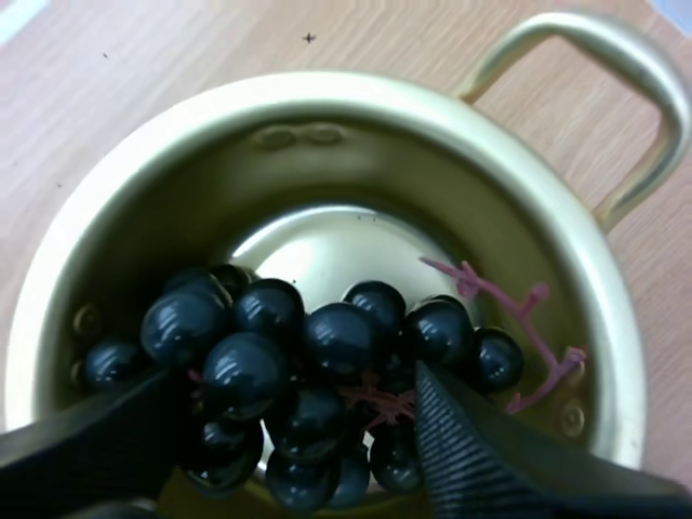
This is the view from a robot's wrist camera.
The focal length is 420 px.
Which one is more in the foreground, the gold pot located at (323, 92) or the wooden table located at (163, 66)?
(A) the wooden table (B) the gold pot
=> (B) the gold pot
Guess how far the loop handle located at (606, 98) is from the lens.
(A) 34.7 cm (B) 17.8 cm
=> (B) 17.8 cm
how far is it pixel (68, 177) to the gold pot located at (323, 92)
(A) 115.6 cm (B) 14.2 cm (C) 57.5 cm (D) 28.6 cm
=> (B) 14.2 cm
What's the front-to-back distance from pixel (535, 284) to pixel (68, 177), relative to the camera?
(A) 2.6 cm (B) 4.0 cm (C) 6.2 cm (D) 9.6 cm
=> (C) 6.2 cm
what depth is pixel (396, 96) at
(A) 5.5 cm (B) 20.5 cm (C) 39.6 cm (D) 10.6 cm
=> (D) 10.6 cm
